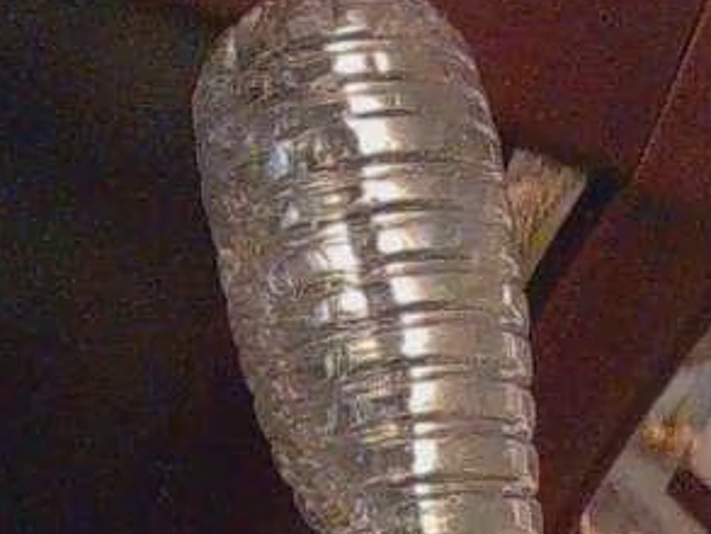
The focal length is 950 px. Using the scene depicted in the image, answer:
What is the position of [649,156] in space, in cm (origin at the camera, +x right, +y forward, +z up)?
(10.1, 32.8, 3.7)

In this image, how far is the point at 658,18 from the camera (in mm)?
318

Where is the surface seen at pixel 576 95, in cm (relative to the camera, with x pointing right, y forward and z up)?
(7.4, 32.2, 5.6)

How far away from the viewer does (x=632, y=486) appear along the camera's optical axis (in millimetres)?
2333

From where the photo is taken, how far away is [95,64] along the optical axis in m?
0.329

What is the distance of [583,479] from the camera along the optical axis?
0.416 m

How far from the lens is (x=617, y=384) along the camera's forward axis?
38.8 cm

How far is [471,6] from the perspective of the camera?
1.028 feet

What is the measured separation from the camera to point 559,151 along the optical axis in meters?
0.330

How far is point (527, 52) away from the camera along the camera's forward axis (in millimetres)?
318

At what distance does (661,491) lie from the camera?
7.791 feet
